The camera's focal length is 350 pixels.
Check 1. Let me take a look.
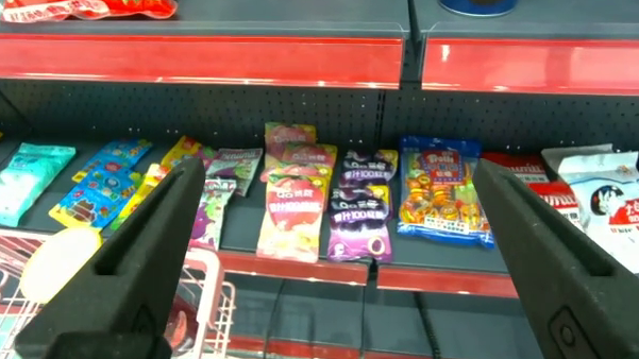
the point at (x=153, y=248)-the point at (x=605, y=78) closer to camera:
the point at (x=153, y=248)
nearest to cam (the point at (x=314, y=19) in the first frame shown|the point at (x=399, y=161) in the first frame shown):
the point at (x=314, y=19) in the first frame shown
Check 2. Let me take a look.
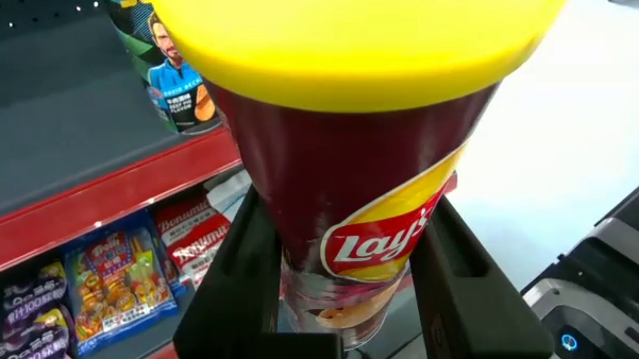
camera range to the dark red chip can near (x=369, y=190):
5.9cm
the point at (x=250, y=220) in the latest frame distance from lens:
9.2cm
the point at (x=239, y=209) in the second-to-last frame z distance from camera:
67.5cm
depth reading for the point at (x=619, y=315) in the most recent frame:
39.7cm
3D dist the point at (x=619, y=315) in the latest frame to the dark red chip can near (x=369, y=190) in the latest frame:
50.1cm
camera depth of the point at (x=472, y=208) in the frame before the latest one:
61.5cm
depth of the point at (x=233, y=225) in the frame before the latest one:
65.3cm
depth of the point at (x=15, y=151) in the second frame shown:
29.9cm
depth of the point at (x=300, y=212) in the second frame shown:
6.7cm
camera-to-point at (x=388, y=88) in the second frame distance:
4.2cm
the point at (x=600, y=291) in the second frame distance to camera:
42.8cm
